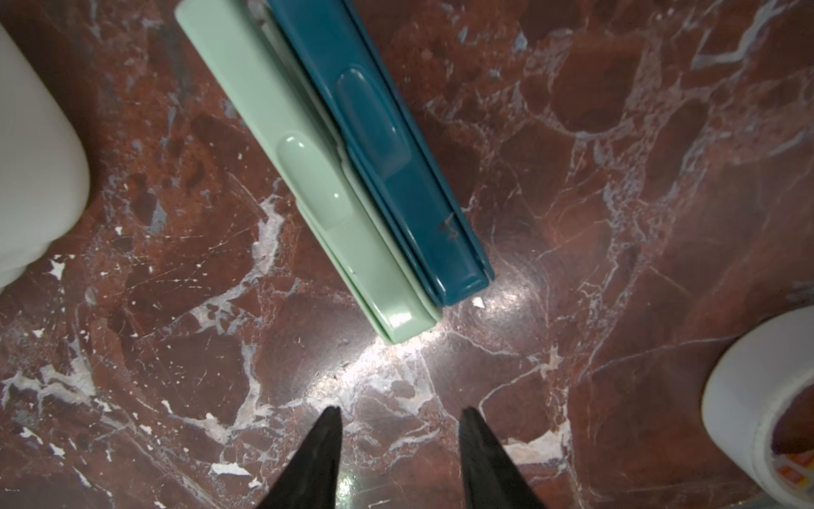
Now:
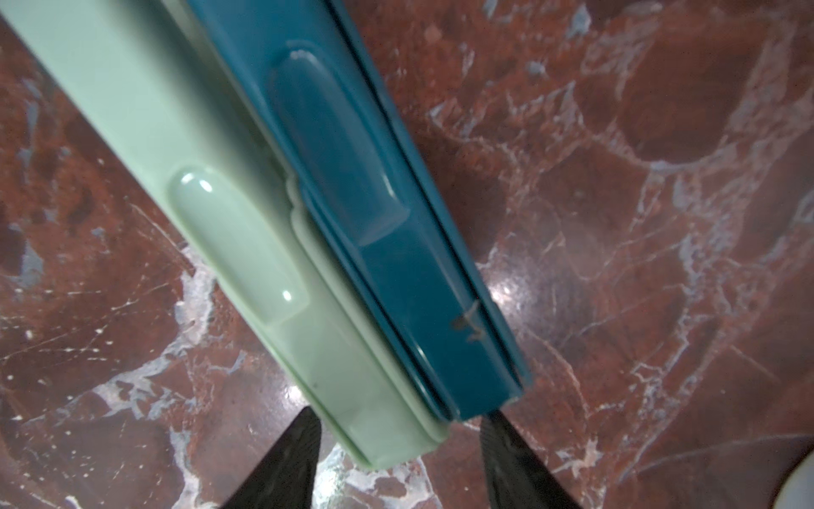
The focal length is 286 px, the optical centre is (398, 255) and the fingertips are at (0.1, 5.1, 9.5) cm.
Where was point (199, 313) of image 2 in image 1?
[269, 250]
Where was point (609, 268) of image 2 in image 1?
[554, 209]
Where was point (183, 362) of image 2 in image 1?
[255, 288]
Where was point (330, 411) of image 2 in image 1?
[362, 293]
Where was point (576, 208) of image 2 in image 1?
[527, 166]
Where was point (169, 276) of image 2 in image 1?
[250, 223]
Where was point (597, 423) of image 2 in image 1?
[556, 331]
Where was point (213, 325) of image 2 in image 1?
[278, 258]
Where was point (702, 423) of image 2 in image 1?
[637, 331]
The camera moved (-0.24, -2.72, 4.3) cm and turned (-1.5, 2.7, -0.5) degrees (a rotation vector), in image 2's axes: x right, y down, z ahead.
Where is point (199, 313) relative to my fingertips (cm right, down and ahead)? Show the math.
Same point in image 1: (269, 250)
Lens distortion: small
Without the rotation = (269, 250) rotated by (1.5, -2.7, 0.5) degrees = (252, 241)
Disparity in y = 241 - 313 = -72 px
Pixels from centre = 241 - 255 = -14 px
Depth = (focal length · move down - pixels from centre · move ahead) / disparity = (286 · (-2.72) - (-14) · 4.3) / (-72) = (-777.92 - (-60.2)) / (-72) = -717.72 / (-72) = 10.0 cm
Right of the camera = (x - centre x) · depth / focal length = (199 - 398) · 10.0 / 286 = -7.0 cm
Down from the camera = (y - centre y) · depth / focal length = (313 - 255) · 10.0 / 286 = 2.0 cm
From the fingertips = (right, down, depth) - fingertips = (-7.0, 2.0, 10.0) - (0.1, 5.1, 9.5) = (-7.1, -3.1, 0.5) cm
Would the fingertips close on that exact spot? no
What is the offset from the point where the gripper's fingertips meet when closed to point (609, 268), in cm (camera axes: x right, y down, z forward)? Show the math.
Same point in image 1: (554, 209)
Lens distortion: small
Without the rotation = (554, 209) rotated by (1.5, -2.7, 0.5) degrees = (538, 204)
Disparity in x = 538 - 609 = -71 px
Pixels from centre = 538 - 398 = 140 px
Depth = (focal length · move right - pixels from centre · move ahead) / disparity = (286 · (-0.24) - 140 · 4.3) / (-71) = (-68.64 - 602) / (-71) = -670.64 / (-71) = 9.4 cm
Right of the camera = (x - centre x) · depth / focal length = (609 - 398) · 9.4 / 286 = 6.9 cm
Down from the camera = (y - centre y) · depth / focal length = (268 - 255) · 9.4 / 286 = 0.4 cm
From the fingertips = (right, down, depth) - fingertips = (6.9, 0.4, 9.4) - (0.1, 5.1, 9.5) = (6.8, -4.7, -0.1) cm
Would the fingertips close on that exact spot? no
